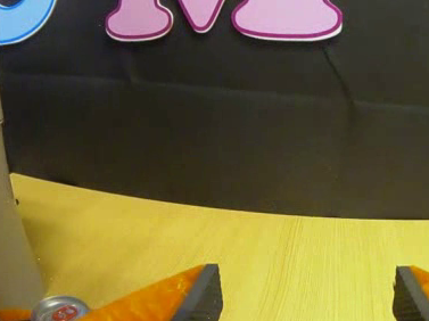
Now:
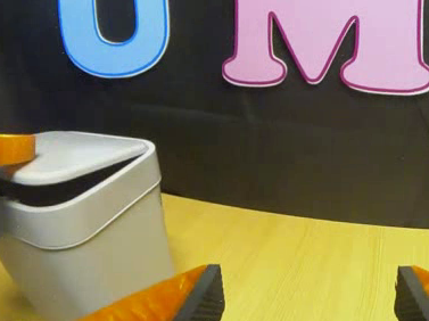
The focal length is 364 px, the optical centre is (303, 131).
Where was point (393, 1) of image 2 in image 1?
out of view
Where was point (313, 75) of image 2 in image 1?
[201, 22]
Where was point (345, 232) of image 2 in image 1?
[250, 222]
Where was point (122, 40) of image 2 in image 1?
[14, 3]
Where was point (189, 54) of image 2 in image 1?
[76, 12]
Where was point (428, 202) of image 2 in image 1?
[350, 181]
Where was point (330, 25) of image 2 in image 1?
out of view
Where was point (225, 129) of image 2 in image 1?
[109, 97]
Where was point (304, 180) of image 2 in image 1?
[198, 157]
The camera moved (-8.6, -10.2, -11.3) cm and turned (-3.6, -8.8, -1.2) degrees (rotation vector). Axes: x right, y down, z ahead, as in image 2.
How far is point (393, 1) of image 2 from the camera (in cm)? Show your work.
Same point in image 1: out of view, so can't triangulate
Estimated depth: about 53.4 cm
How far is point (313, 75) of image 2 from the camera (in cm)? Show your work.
Same point in image 1: (201, 22)
Lens distortion: too large to triangulate
Estimated depth: about 61.2 cm
